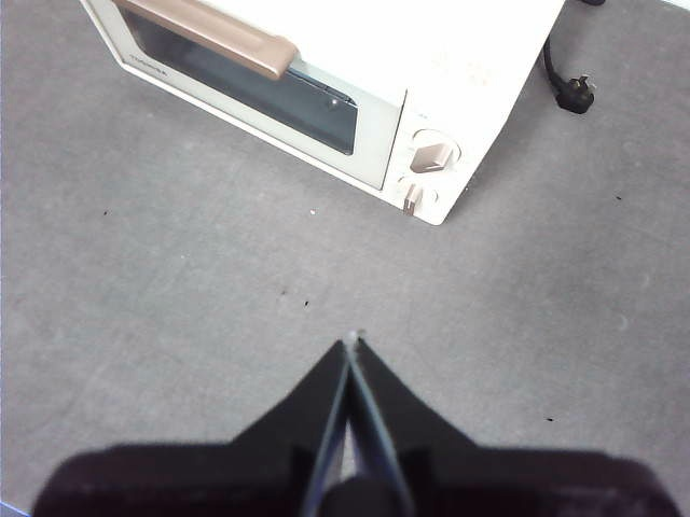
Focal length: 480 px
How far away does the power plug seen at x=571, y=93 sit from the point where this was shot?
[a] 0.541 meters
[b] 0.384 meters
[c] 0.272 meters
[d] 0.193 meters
a

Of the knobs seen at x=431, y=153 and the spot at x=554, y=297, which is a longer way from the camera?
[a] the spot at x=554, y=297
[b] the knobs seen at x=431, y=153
a

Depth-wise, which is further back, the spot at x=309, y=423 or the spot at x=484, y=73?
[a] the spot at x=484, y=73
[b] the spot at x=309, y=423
a

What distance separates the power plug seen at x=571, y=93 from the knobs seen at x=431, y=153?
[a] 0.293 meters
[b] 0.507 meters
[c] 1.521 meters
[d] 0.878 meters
a

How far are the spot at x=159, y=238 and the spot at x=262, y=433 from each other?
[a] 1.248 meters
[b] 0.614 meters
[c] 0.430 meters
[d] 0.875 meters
c

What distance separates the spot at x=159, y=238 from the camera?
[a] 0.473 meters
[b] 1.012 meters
a

